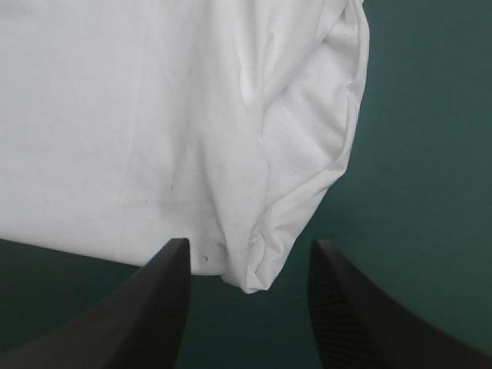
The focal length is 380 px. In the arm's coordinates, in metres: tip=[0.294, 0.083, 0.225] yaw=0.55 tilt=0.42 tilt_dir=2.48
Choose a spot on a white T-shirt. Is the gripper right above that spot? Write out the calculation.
White T-shirt: pixel (161, 119)
Spot straight below the gripper: (276, 221)
Error right in the image ≈ -0.082 m
Error up in the image ≈ 0.069 m
Image right, in the arm's axes = (cos(yaw), sin(yaw)) = (cos(0.55), sin(0.55)) = (0.853, 0.523)
Image up, in the arm's axes = (-sin(yaw), cos(yaw)) = (-0.523, 0.853)
Move = error right * image right + error up * image up = -0.082 * (0.853, 0.523) + 0.069 * (-0.523, 0.853) = (-0.106, 0.016) m
Goal = tip + move = (0.294, 0.083) + (-0.106, 0.016) = (0.188, 0.099) m
Distance to move = sqrt((-0.106)^2 + 0.016^2) = 0.107 m
Lined up (within 0.02 m)? 0.107 >= 0.02, so no
